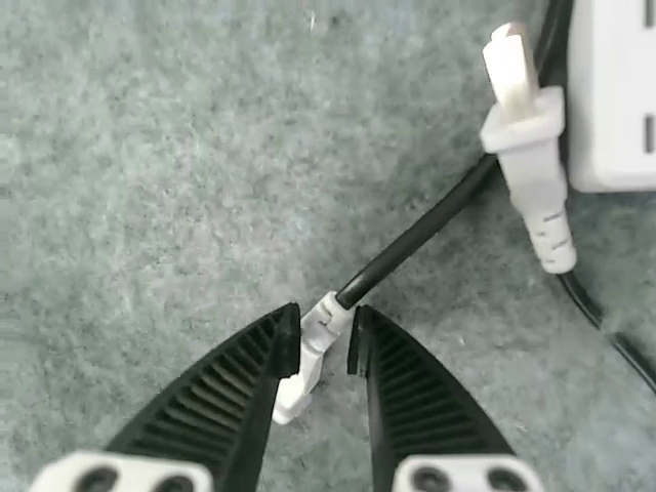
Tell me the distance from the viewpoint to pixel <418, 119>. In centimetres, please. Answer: Approximately 12.4 centimetres.
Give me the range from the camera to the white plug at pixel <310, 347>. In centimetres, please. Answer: The white plug at pixel <310, 347> sits about 13.4 centimetres away.
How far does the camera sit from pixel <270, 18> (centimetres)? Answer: The camera is 12.9 centimetres from pixel <270, 18>.
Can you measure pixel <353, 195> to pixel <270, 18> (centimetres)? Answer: Best guess: 5.4 centimetres.
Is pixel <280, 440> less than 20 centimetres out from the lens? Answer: yep
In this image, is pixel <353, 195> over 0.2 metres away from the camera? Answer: nope
